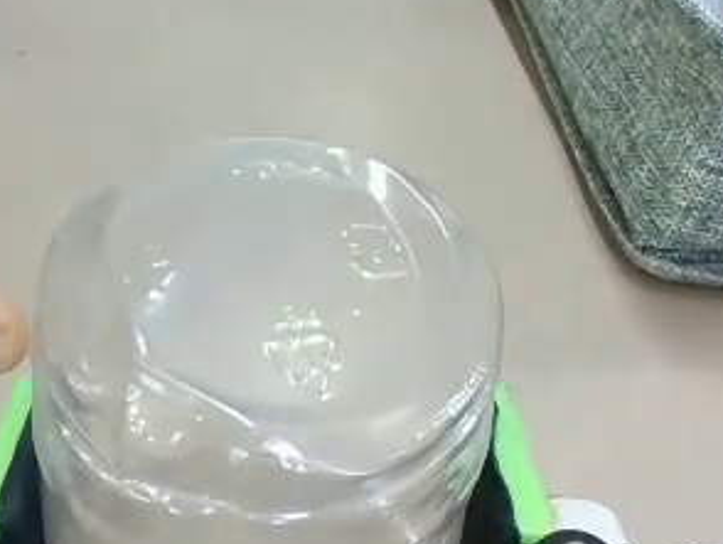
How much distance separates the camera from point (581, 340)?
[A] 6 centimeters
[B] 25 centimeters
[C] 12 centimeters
[B] 25 centimeters
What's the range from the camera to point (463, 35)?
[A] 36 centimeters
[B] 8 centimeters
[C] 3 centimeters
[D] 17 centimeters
[A] 36 centimeters
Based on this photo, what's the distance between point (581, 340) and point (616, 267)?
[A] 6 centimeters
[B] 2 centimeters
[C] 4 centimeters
[C] 4 centimeters
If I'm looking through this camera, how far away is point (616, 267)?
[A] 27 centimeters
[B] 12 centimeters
[A] 27 centimeters
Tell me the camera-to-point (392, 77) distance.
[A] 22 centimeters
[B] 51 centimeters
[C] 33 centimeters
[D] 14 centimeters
[C] 33 centimeters
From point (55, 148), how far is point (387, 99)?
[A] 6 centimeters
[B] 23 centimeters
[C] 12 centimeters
[C] 12 centimeters
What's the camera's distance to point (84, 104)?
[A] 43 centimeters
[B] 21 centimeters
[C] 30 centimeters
[C] 30 centimeters
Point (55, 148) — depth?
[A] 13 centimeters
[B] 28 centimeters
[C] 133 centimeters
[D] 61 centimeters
[B] 28 centimeters
